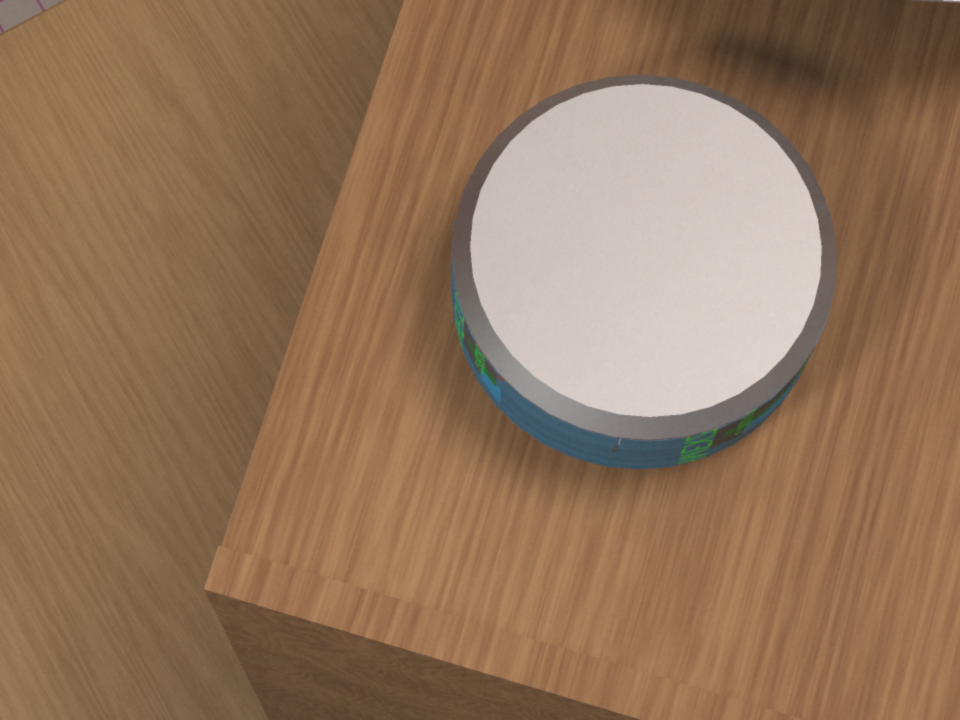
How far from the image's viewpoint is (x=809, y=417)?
1.824 ft

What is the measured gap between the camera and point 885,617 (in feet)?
1.782

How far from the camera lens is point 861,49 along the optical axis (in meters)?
0.582

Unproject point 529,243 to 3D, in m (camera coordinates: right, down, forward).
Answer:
(0.011, -0.025, 0.530)

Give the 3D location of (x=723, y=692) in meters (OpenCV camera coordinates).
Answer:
(0.054, 0.074, 0.538)

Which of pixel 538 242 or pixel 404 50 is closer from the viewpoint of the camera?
pixel 538 242

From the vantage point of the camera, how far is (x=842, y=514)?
550 mm

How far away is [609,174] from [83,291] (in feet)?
1.453

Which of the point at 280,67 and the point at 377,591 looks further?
the point at 280,67

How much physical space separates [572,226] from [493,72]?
6.4 cm

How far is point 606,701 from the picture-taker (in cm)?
53.6

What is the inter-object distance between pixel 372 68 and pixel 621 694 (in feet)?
1.560

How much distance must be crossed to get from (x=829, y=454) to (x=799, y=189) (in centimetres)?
6.3

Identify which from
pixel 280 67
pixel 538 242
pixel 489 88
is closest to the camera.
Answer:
pixel 538 242

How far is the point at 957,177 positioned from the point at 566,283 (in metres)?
0.108

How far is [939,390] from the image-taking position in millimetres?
558

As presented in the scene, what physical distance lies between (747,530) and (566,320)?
6.7 centimetres

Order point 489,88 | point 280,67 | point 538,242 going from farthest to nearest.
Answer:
1. point 280,67
2. point 489,88
3. point 538,242

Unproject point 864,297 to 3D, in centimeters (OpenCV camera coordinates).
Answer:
(9.0, -1.5, 56.4)

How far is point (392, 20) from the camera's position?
97.2cm

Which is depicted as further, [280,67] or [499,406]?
[280,67]

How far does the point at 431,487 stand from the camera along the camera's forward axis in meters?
0.550

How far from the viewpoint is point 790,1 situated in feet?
1.921
